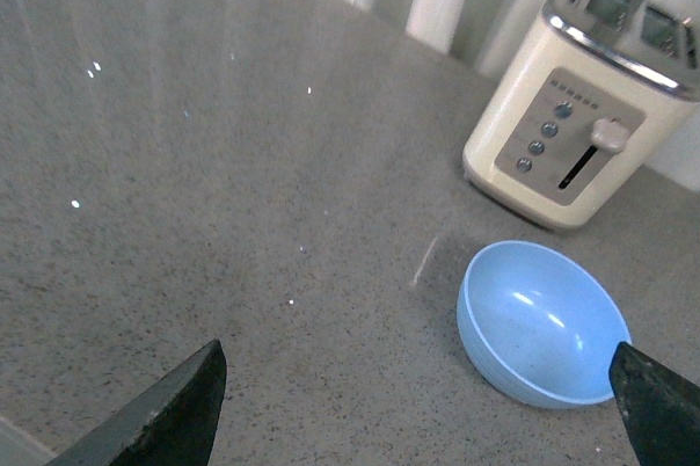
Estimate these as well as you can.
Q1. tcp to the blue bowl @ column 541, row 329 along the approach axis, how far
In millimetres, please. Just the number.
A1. 228

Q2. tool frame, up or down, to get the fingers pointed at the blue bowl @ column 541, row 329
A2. down

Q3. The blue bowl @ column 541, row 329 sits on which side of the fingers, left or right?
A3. right

